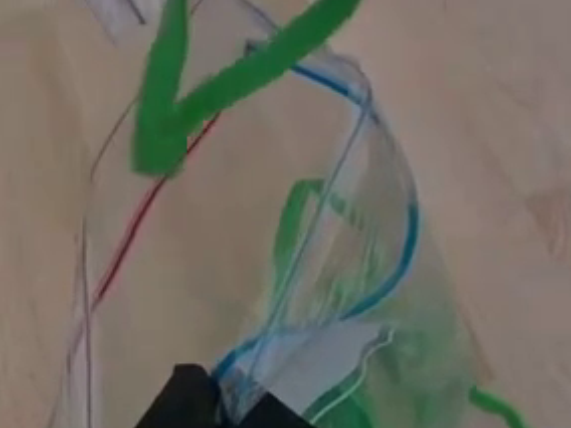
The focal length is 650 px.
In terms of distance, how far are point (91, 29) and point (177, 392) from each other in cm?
31.1

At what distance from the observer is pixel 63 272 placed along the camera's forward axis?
290mm

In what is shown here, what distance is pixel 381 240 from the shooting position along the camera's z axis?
0.947 ft

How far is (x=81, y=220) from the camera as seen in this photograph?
30.3 cm

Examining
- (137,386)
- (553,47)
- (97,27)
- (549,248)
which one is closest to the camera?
(137,386)

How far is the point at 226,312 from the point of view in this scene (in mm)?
279

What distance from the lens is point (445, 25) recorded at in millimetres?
342

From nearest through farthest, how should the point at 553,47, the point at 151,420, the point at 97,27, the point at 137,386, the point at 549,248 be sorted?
the point at 151,420, the point at 137,386, the point at 549,248, the point at 553,47, the point at 97,27

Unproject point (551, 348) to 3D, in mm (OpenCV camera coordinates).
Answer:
(100, 52, 268)

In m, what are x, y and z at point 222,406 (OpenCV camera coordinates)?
(-0.008, 0.026, 0.086)

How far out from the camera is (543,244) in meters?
0.29

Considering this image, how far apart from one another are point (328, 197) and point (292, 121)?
1.80 inches

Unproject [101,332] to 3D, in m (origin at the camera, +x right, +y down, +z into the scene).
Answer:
(-0.081, 0.052, 0.277)

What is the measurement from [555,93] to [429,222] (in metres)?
0.09

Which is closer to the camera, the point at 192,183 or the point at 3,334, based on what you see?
the point at 3,334

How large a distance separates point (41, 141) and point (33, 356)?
0.378 ft

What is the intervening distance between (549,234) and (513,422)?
0.08 m

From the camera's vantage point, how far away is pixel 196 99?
0.33 m

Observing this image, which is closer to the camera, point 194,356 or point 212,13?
point 194,356

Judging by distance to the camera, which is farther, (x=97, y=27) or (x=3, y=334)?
(x=97, y=27)

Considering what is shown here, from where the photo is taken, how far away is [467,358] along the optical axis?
10.51 inches

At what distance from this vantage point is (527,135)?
0.31 m

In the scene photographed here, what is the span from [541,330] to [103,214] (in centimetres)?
19.3
